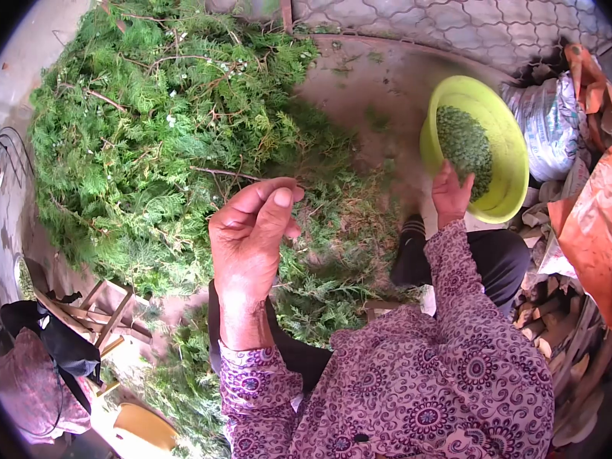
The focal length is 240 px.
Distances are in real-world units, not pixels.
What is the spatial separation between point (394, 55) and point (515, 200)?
67.2 centimetres

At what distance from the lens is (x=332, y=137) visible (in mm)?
647

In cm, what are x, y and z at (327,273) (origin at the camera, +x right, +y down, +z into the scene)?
(6.5, 13.2, 69.1)

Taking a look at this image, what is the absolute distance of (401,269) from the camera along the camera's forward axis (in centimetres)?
64.3

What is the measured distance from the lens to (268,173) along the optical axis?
63.5 cm

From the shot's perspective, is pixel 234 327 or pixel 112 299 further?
pixel 112 299

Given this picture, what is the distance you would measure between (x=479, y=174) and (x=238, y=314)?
2.864ft

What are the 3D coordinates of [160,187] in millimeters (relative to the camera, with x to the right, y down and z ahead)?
(-392, -110, 536)

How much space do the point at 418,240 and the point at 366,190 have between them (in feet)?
0.704

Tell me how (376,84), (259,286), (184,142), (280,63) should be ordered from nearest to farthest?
(259,286) → (184,142) → (280,63) → (376,84)

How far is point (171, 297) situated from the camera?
0.695 m

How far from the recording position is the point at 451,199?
0.417 m

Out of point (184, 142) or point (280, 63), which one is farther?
point (280, 63)

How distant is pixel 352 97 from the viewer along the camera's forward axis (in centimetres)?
65.6

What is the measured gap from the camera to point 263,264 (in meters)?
0.175

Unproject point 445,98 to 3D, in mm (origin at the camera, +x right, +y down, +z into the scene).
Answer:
(461, -439, 591)

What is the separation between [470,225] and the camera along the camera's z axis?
2.359 ft

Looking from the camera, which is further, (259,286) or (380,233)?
(380,233)

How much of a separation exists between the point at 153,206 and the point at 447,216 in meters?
0.682

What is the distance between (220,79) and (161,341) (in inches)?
35.39

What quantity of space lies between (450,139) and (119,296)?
131.9cm

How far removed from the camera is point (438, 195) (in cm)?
43.2

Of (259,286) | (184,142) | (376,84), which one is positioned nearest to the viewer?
(259,286)
